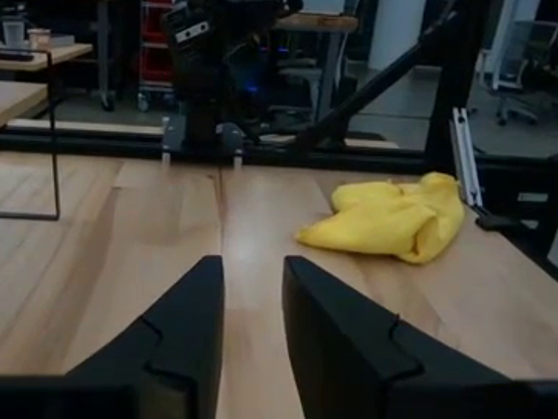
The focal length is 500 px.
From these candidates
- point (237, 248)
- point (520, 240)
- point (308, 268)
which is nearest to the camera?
point (308, 268)

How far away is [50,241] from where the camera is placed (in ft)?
1.60

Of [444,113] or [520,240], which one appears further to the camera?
[444,113]

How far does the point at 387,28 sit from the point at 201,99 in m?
4.70

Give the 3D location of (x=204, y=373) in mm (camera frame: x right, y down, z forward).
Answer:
(-10, 22, 67)

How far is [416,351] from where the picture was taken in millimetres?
67

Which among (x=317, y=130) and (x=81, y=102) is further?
(x=81, y=102)

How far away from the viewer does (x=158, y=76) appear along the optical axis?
374.4cm

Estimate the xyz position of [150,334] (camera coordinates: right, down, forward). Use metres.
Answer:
(-0.018, 0.017, 0.068)

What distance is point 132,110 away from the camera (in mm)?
3731

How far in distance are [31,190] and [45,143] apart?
16.0cm

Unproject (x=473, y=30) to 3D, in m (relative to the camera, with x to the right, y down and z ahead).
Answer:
(0.273, -0.255, 0.739)

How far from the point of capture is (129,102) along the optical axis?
153.38 inches

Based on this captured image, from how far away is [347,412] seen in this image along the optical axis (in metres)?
0.07

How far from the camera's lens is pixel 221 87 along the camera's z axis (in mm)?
702

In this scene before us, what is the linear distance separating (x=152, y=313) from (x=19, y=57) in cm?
207.2

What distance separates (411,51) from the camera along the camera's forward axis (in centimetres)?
75.7

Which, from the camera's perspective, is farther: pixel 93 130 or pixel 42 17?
pixel 42 17

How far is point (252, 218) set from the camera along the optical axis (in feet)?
1.96

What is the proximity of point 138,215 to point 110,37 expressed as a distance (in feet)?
11.32

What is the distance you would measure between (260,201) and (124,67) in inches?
141.07

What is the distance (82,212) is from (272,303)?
26.3 centimetres

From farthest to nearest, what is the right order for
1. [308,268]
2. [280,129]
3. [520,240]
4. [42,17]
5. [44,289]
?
[42,17], [280,129], [520,240], [44,289], [308,268]
